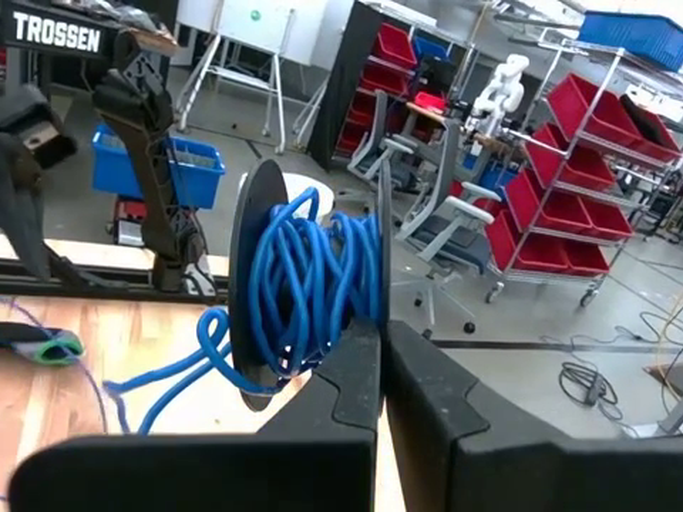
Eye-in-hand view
Q1. Checking: how far is pixel <13, 418> from pixel <219, 103>, in meters?
A1. 5.1 m

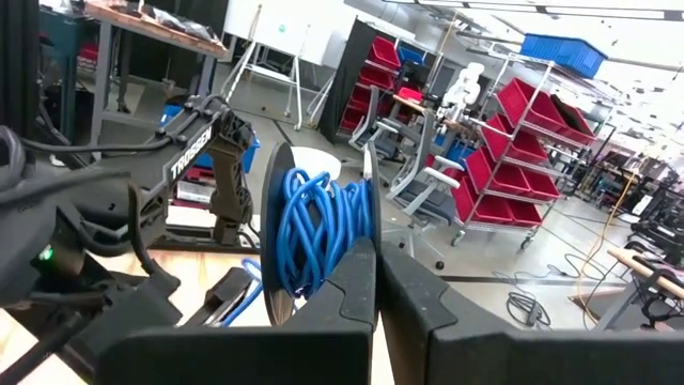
Q2. Checking: how far is pixel <227, 216> from pixel <504, 136>, in meters?
A2. 2.8 m

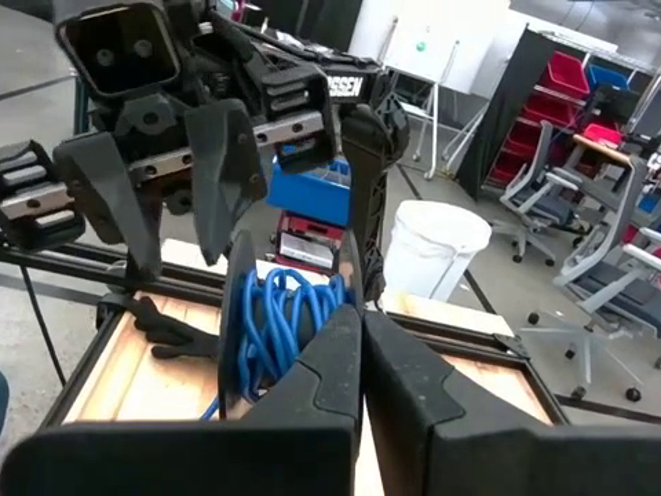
Q3. Checking: how far is the blue coil near <276, 324> from the white bucket near <435, 248>, in meters?
A3. 1.8 m

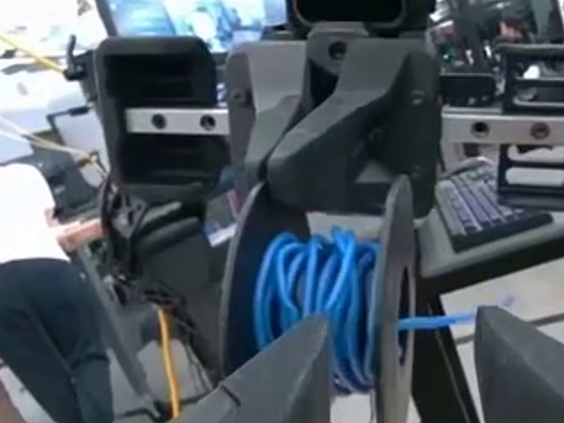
Q4. Checking: how far is pixel <309, 268> from pixel <555, 275>, in meters?
A4. 2.8 m

